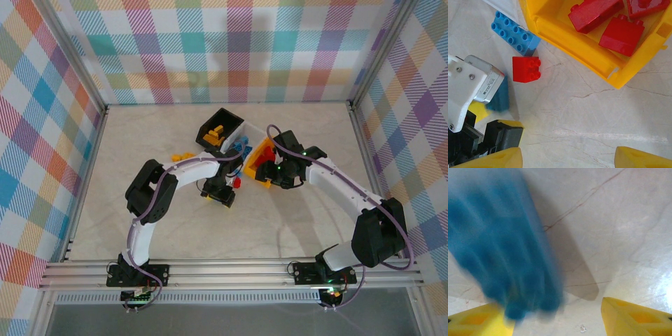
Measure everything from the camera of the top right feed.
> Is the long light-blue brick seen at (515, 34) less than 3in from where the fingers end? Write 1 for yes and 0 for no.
0
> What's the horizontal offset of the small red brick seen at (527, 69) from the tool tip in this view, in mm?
49 left
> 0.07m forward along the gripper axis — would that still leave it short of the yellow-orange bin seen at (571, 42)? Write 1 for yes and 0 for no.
1
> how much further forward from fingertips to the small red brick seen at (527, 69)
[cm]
12.5
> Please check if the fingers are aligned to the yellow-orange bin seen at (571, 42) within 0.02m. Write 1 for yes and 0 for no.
0
